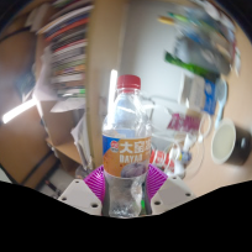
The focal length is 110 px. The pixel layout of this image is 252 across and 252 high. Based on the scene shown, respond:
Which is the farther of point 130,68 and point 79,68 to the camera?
point 130,68

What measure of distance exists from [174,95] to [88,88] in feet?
1.642

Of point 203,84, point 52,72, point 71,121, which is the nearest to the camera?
point 203,84

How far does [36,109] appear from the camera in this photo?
573 millimetres

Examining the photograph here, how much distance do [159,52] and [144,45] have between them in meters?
0.103

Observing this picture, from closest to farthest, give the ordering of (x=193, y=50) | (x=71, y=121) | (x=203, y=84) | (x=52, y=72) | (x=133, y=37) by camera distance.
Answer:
1. (x=193, y=50)
2. (x=203, y=84)
3. (x=52, y=72)
4. (x=133, y=37)
5. (x=71, y=121)

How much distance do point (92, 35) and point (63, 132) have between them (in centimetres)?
69.6

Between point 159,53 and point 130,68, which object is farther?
point 130,68

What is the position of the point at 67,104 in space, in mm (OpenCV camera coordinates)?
(-281, -100, 455)

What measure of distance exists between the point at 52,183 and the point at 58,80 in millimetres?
1008

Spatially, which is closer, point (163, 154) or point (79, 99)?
point (79, 99)

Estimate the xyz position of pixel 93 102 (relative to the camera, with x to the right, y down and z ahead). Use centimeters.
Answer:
(-11.5, -8.4, 36.1)

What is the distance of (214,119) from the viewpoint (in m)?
0.313

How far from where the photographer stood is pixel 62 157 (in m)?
0.782

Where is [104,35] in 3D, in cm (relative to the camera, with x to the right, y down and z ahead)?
(-7.4, -30.9, 26.3)

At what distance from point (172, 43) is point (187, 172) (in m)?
0.687

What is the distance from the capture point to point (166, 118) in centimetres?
67.7

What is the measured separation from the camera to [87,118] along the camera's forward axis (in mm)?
373

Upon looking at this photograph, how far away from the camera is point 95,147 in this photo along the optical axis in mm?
494

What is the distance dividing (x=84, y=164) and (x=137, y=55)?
2.117 ft

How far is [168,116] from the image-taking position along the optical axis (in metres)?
0.666

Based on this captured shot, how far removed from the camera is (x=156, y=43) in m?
0.460

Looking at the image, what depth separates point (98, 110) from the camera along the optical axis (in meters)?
0.414
